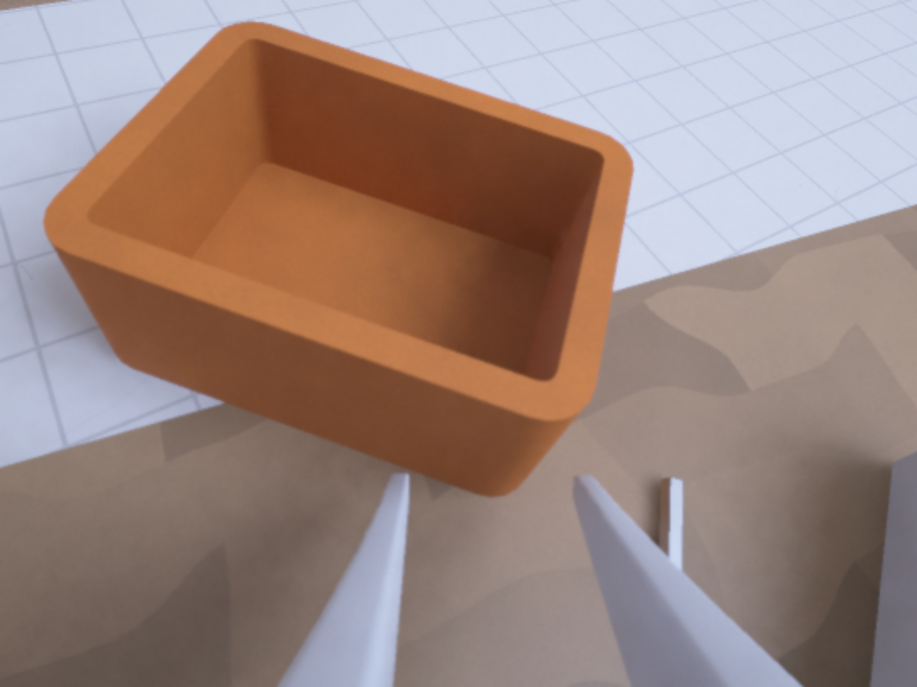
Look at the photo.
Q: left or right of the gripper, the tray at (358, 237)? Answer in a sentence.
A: Aligning the TCP with the tray at (358, 237) requires a shift to the left.
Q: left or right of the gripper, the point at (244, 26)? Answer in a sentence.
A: Aligning the TCP with the point at (244, 26) requires a shift to the left.
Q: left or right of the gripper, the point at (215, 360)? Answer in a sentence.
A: Aligning the TCP with the point at (215, 360) requires a shift to the left.
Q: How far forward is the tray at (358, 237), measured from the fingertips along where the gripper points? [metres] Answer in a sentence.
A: For the fingertips to be even with the tray at (358, 237), the arm must advance 0.068 meters.
